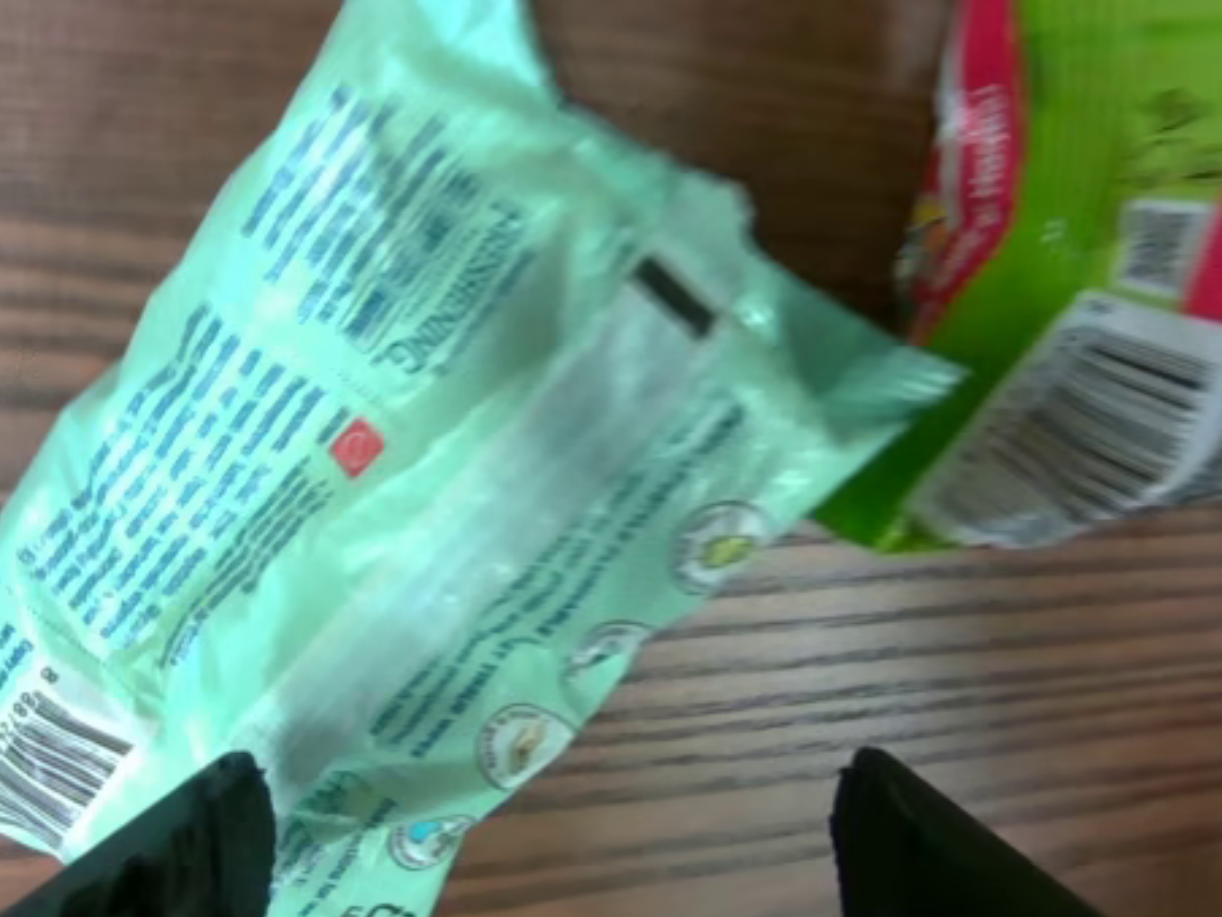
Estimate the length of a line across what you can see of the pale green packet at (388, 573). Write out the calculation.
Real span ~ 7.2 cm
Edge pixels: (127, 354), (575, 730)
Span in pixels = sqrt((575 - 127)**2 + (730 - 354)**2) = 585 px
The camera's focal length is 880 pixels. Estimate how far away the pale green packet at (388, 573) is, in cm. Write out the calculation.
Depth = focal length * real span / span in pixels = 880 * 7.2 / 585 = 10.8 cm
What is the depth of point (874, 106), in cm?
12.3
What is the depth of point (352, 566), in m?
0.101
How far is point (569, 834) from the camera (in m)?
0.162
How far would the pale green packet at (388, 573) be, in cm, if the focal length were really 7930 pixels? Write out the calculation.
Depth = focal length * real span / span in pixels = 7930 * 7.2 / 585 = 97.6 cm
